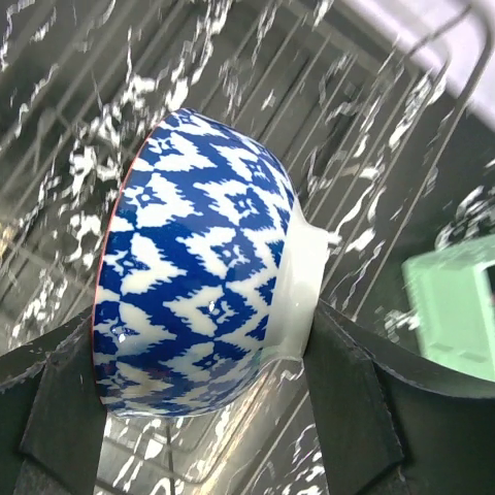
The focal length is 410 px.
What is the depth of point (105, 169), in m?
0.342
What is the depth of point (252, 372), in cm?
12.9
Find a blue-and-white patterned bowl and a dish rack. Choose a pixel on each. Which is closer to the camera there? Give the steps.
Blue-and-white patterned bowl: pixel (213, 258), depth ≈ 10.6 cm
Dish rack: pixel (300, 76), depth ≈ 37.4 cm
Compare the depths: 10.6 < 37.4
Closer to the camera: blue-and-white patterned bowl
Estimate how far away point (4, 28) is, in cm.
32.6
